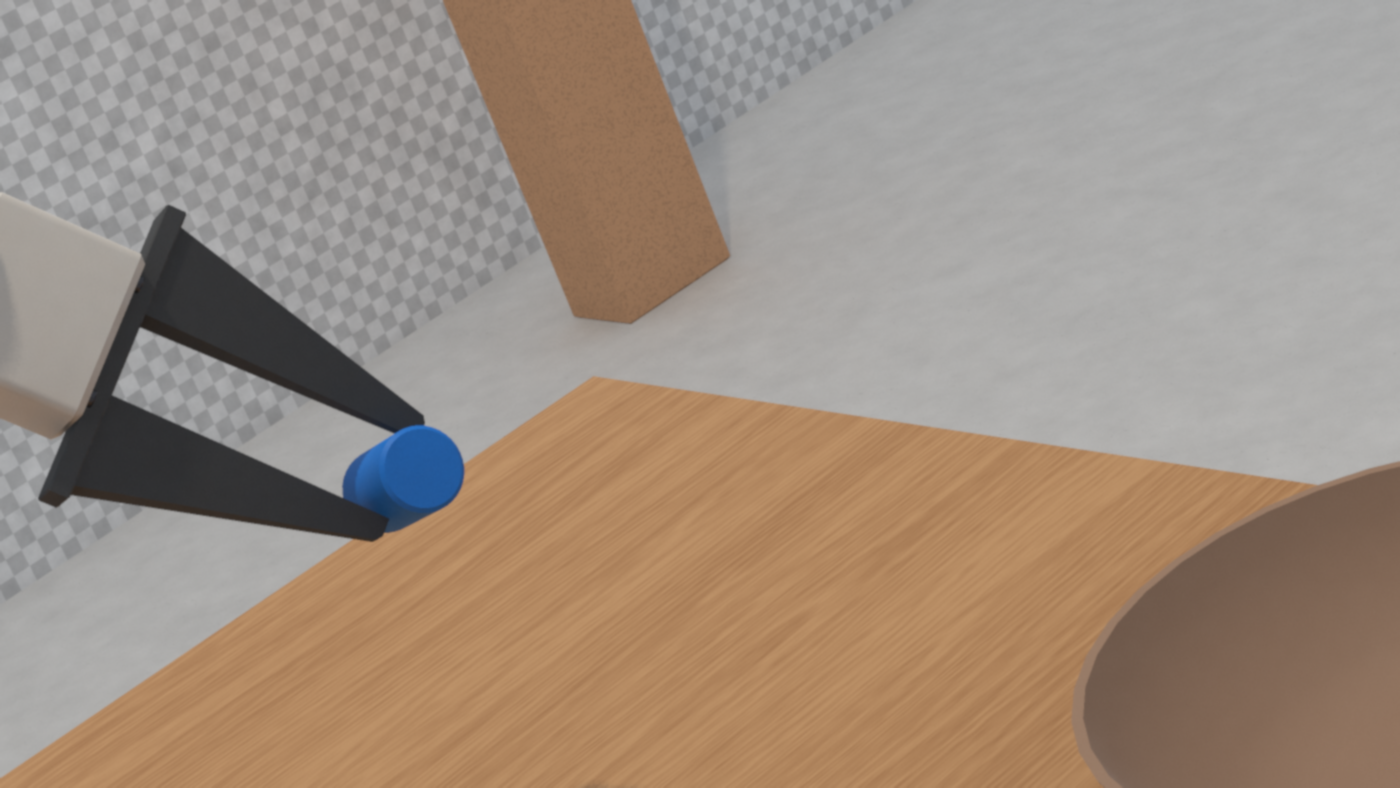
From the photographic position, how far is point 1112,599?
839mm

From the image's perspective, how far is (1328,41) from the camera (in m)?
3.880

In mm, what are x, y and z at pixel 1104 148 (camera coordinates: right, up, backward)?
(545, 331, -3821)

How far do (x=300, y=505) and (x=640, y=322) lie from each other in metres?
3.090

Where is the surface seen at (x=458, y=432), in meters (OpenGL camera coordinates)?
(-0.318, -0.051, -3.739)

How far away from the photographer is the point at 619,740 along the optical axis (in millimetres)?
870

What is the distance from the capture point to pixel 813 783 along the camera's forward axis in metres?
0.806

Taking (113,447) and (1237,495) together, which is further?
(1237,495)

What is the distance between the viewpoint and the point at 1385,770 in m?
0.706

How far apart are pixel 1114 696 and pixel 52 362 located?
0.288 metres

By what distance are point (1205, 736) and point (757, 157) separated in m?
3.621

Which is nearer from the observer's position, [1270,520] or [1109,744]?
[1109,744]

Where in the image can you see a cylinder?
(406, 476)

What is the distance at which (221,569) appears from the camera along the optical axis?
3.609 meters

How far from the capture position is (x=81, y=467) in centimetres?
74.9

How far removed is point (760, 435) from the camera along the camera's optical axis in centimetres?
103.8

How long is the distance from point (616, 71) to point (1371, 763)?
3.157 metres
